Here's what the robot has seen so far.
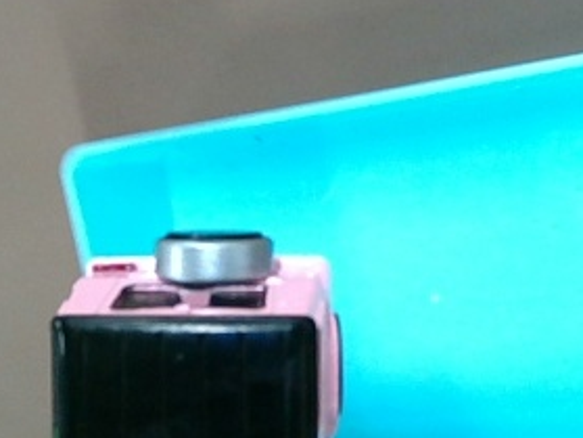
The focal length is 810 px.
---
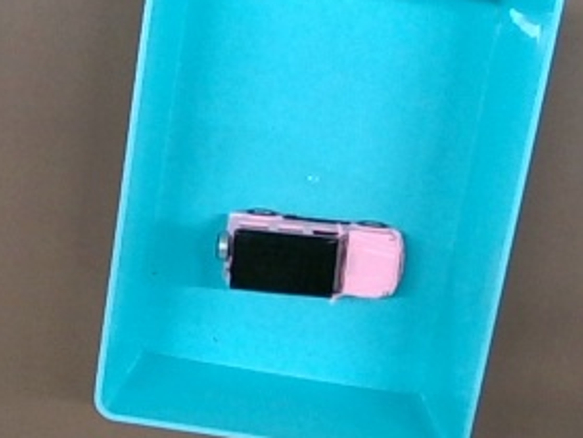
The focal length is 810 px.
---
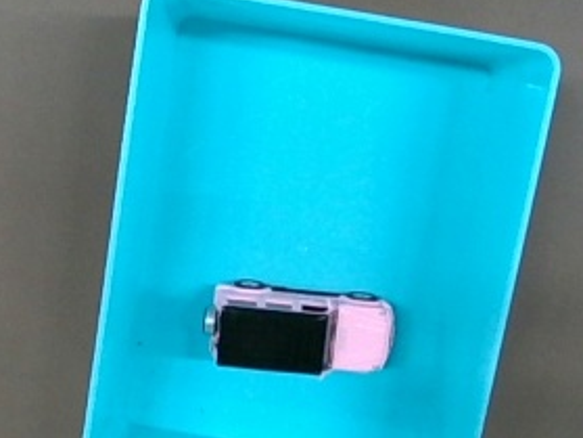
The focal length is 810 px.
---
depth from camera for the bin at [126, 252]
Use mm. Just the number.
513
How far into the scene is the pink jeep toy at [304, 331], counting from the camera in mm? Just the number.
534
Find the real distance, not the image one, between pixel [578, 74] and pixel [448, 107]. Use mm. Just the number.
92
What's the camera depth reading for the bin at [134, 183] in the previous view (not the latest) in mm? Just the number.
504
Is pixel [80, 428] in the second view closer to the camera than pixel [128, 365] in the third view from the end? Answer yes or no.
No
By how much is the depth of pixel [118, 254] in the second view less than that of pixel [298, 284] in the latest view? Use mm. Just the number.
83
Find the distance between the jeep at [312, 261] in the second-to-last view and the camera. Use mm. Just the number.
545
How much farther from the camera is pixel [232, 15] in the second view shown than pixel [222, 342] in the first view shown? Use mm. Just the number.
440
